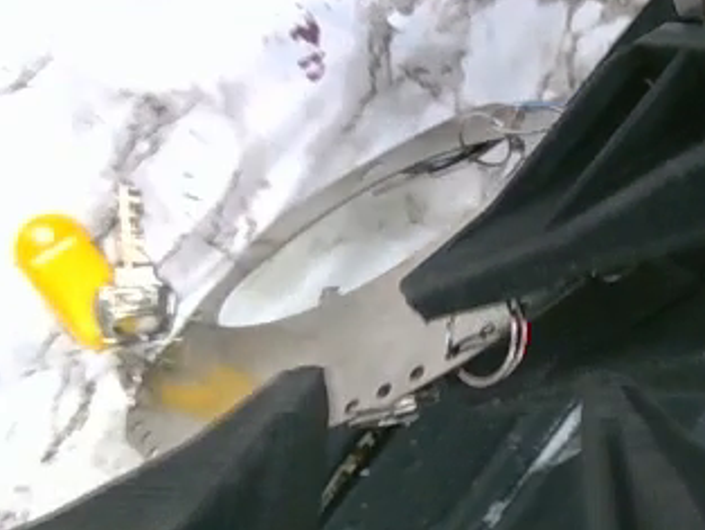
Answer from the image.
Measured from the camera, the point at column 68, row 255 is 12 in away.
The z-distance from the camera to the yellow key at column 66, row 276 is 12 in.
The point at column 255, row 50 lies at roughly 12 in from the camera.
